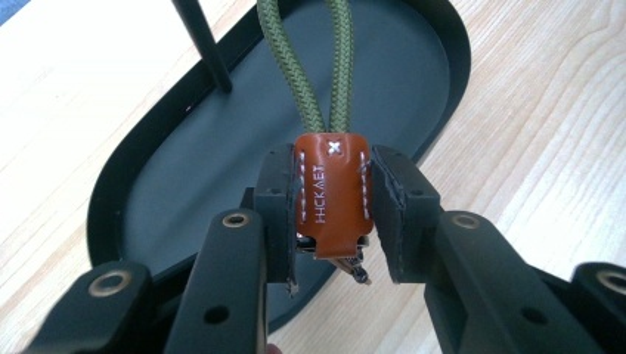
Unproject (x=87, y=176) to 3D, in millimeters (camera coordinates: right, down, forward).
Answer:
(-160, -1, 226)

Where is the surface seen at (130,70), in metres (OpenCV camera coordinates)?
(-0.139, -0.082, 0.242)

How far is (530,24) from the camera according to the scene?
10.13 inches

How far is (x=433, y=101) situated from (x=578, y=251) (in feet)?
0.48

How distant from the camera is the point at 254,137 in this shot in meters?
0.23

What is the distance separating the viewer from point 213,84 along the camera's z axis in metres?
0.24

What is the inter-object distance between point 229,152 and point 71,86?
0.432 feet

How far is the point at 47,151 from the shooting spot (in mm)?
229

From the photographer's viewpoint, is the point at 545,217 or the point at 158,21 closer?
the point at 545,217

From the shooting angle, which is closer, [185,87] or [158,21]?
[185,87]

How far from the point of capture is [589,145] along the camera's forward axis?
23.8 centimetres

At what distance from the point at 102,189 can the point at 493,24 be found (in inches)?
12.27

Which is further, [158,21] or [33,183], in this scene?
[158,21]

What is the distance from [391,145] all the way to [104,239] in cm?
20.3

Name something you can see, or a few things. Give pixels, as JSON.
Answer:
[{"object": "keyring", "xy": [331, 195]}]

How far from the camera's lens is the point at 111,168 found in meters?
0.20

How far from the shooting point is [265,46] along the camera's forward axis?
0.25 m

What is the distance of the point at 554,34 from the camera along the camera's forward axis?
0.840 feet
